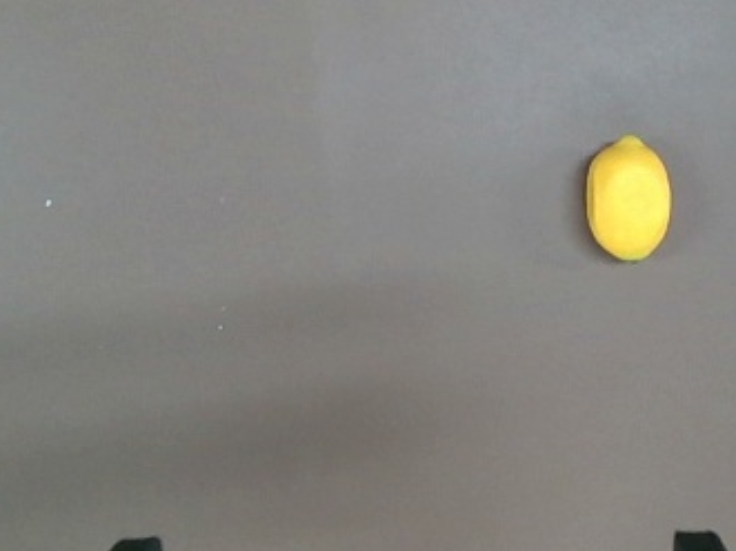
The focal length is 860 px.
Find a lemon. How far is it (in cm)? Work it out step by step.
Location: (628, 183)
Edges: (628, 136), (628, 261)
Apparent size = 261 − 136 = 125 px
Real size ≈ 9.0 cm
Distance from the camera = focal length × real size ÷ apparent size = 860 × 9.0 ÷ 125 = 61.9 cm
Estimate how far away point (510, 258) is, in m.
0.662
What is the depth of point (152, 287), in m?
0.655
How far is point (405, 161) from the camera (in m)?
0.652
